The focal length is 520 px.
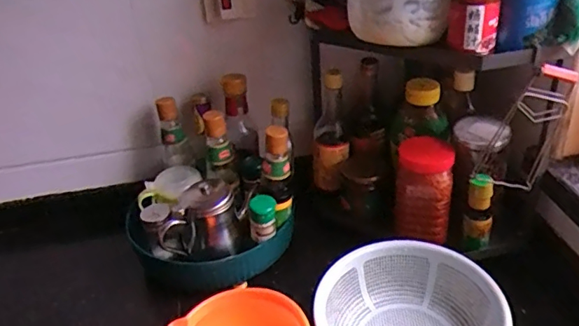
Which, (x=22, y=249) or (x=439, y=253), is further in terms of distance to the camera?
(x=22, y=249)

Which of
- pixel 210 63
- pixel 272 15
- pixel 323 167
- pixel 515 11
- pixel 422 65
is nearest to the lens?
pixel 515 11

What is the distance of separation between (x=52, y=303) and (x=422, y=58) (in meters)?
0.724

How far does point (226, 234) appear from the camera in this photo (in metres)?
0.815

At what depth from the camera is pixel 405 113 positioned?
82.5 cm

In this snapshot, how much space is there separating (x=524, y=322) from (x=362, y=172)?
0.342m

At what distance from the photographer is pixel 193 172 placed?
35.04 inches

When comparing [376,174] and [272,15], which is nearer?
[376,174]

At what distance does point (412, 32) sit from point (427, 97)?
0.200m

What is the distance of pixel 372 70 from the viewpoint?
84.1cm

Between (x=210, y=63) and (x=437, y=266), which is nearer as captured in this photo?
(x=437, y=266)

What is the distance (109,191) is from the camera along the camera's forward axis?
1.022 m

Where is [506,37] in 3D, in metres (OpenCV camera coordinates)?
(0.274, -0.158, 0.632)

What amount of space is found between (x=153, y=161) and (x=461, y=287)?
0.575m

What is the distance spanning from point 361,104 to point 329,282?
0.315 meters

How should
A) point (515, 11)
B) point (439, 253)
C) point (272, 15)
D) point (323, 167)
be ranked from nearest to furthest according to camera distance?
1. point (515, 11)
2. point (439, 253)
3. point (323, 167)
4. point (272, 15)

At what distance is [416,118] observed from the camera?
828 millimetres

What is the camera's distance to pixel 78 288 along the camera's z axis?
890mm

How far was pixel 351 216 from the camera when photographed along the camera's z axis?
2.869ft

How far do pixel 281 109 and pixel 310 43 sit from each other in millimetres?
125

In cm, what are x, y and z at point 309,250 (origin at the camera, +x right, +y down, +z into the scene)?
(3.6, 15.0, 89.3)

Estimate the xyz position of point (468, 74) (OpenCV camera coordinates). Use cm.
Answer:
(28.7, -14.1, 80.8)

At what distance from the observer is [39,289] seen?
0.882m
